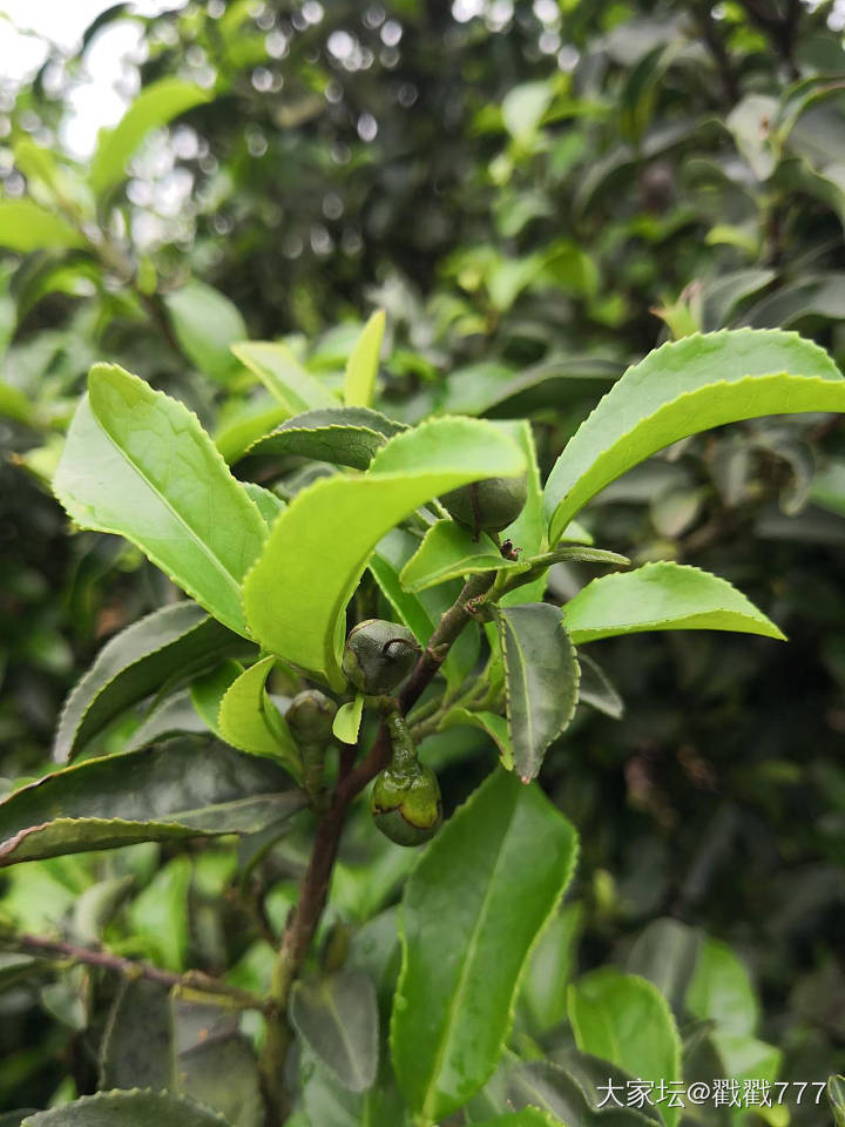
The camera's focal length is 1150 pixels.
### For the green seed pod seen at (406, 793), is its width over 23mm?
No.

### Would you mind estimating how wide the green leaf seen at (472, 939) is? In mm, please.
21mm.

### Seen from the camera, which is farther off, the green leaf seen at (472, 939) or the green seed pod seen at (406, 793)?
The green leaf.

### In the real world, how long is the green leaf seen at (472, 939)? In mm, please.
56mm.

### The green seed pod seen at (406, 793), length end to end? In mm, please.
18mm.

